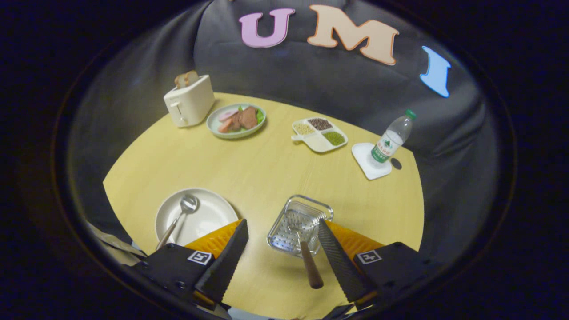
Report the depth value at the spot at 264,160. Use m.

roughly 0.376 metres

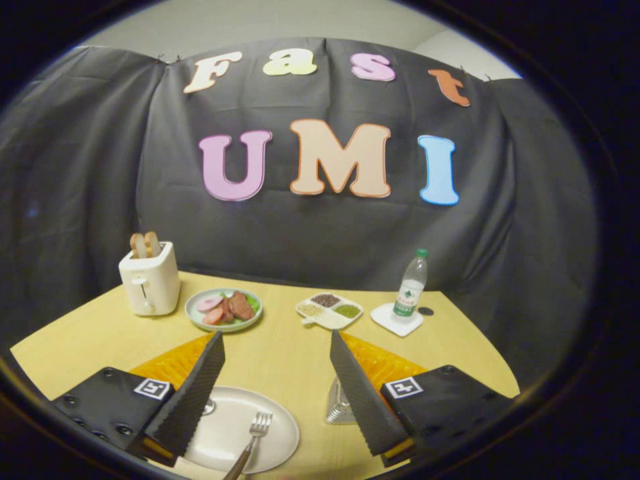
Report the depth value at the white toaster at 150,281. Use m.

roughly 0.396 metres

